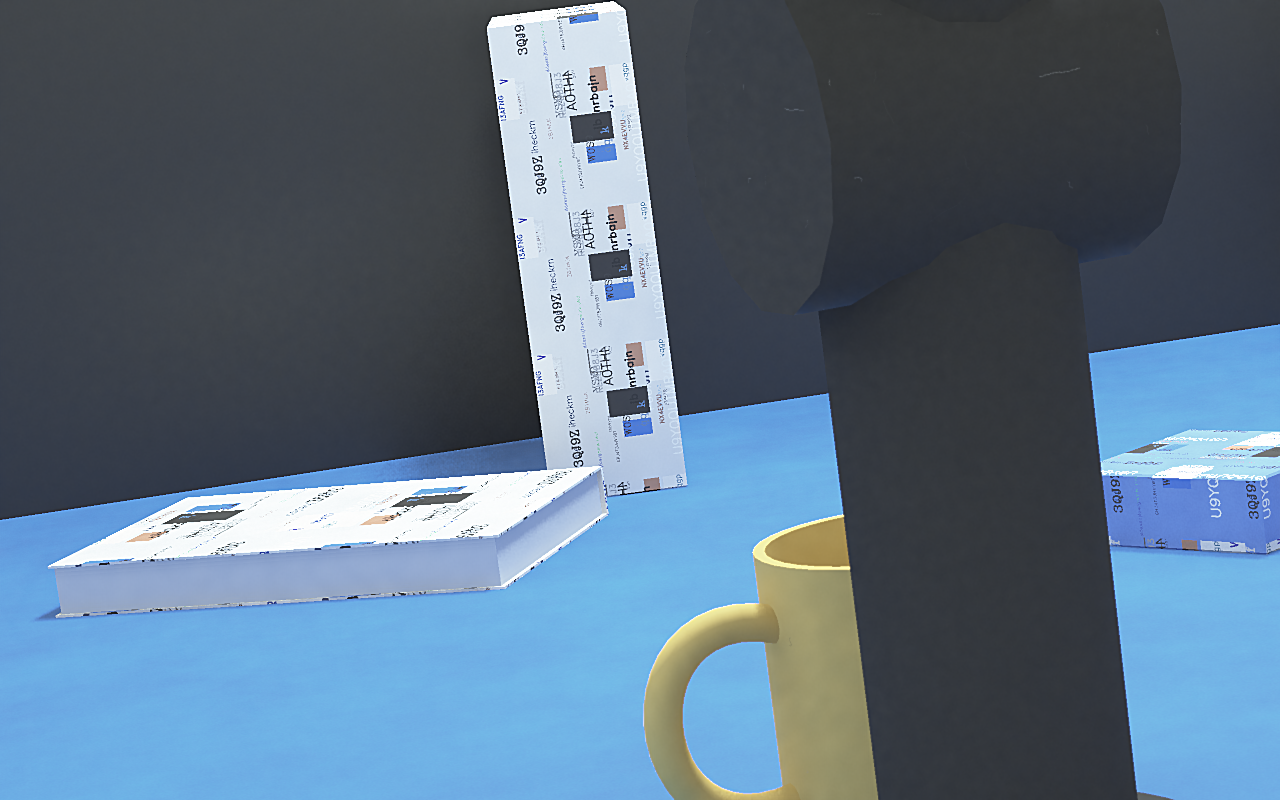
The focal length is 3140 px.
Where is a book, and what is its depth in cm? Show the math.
Position in the image: (334, 543)
Endpoints: (48, 566), (594, 524)
Size in pixels = √((594 - 48)² + (566 - 524)²) = 548 px
Physical size ≈ 22.6 cm
Distance from the camera = focal length × physical size / size in pixels = 3140 × 22.6 / 548 = 129.5 cm
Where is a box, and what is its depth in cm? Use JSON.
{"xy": [1197, 493], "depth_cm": 111.6}
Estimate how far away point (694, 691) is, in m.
1.014
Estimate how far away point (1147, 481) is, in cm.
113.0
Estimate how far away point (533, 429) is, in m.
1.572
